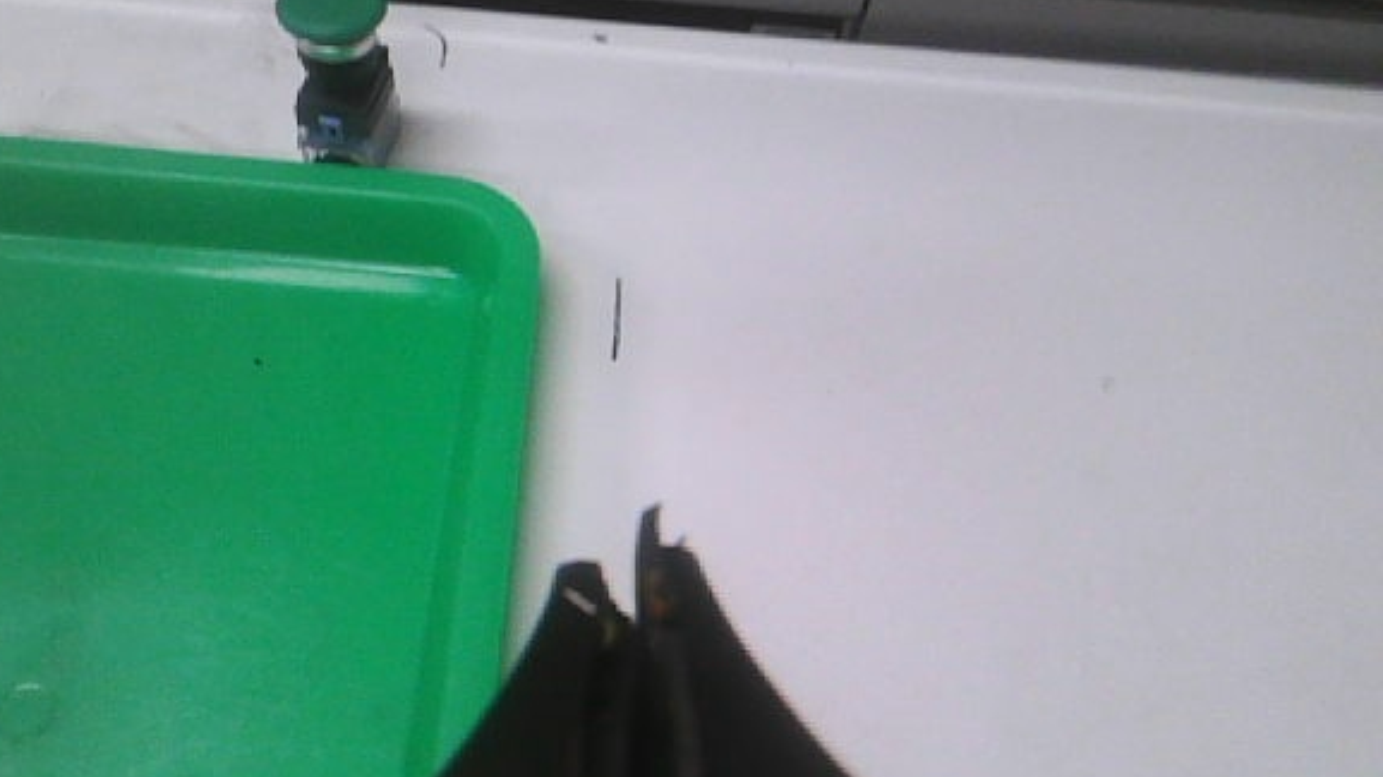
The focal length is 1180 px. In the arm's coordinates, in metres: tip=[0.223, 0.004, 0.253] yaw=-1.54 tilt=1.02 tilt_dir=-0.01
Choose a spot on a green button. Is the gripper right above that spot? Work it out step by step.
Green button: at (331, 5)
Spot straight below the gripper: below the image
Gap right in the image ≈ -0.091 m
Gap up in the image ≈ 0.293 m
Image right, in the arm's axes = (cos(yaw), sin(yaw)) = (cos(-1.54), sin(-1.54)) = (0.031, -1.000)
Image up, in the arm's axes = (-sin(yaw), cos(yaw)) = (1.000, 0.031)
Move = gap right × image right + gap up × image up = -0.091 × (0.031, -1.000) + 0.293 × (1.000, 0.031) = (0.290, 0.100) m
Target = tip + move = (0.223, 0.004) + (0.290, 0.100) = (0.513, 0.104) m
Length of the move = √(0.290² + 0.100²) = 0.307 m
Lined up (within 0.02 m)? 0.307 ≥ 0.02, so no
